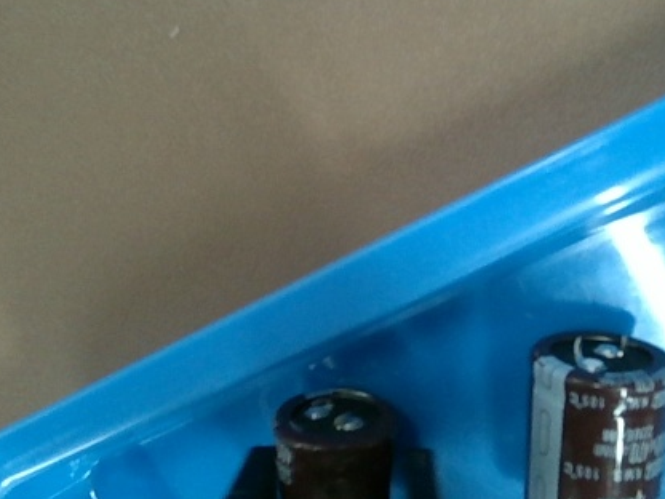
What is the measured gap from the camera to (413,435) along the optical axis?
158 millimetres

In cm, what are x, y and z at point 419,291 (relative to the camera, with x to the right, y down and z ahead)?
(1.7, 0.8, 11.9)

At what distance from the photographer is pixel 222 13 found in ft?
0.484

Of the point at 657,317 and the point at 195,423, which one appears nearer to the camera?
the point at 657,317

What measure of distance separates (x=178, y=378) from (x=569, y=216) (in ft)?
0.284

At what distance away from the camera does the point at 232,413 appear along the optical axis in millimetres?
167

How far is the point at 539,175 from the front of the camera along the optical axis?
110 millimetres

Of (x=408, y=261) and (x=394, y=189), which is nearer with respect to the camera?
(x=408, y=261)

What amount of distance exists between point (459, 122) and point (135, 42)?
0.080 meters

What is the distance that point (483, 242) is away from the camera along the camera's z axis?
0.114 metres

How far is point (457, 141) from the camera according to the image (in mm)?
143

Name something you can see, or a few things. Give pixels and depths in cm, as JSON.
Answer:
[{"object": "dark brown capacitor", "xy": [336, 442], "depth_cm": 13.4}]

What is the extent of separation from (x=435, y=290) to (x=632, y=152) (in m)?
0.043

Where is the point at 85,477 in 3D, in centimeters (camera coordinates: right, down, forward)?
(-6.7, 6.2, 17.1)

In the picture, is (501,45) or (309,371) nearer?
(501,45)

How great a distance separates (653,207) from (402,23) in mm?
69

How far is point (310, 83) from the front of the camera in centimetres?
14.7

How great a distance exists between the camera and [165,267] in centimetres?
16.6
